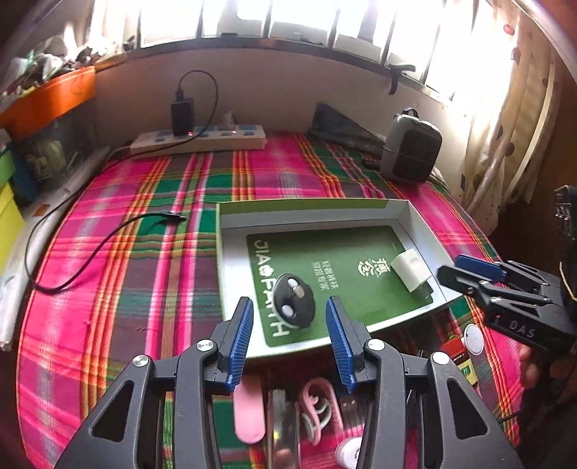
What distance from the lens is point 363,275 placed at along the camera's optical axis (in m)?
0.213

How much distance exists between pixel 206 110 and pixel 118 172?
0.223 m

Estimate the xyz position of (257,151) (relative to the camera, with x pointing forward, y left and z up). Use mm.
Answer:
(368, 55, 166)

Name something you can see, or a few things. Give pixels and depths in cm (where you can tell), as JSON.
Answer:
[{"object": "black adapter", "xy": [182, 117], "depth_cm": 31.1}, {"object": "black cable", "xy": [92, 255]}, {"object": "round black plug", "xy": [294, 305], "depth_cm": 15.9}, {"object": "white charger", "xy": [409, 268], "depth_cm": 20.3}, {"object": "power strip", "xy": [198, 140], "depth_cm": 33.1}]

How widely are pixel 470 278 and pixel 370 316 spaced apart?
3.75 inches

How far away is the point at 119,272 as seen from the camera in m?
0.170

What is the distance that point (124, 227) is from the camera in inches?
8.12

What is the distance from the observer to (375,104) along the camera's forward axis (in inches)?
16.72

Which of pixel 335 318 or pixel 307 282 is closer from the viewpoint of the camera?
pixel 335 318

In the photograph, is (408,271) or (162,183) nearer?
(408,271)

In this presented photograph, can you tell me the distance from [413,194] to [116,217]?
0.477 m

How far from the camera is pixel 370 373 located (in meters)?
0.066

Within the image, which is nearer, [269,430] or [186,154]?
[269,430]

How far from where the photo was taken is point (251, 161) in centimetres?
33.8

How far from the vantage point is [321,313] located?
0.588 feet

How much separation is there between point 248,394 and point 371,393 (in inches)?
3.27

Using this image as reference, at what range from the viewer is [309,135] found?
46.2cm

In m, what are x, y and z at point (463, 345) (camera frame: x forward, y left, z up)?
(0.142, -0.163, -0.093)
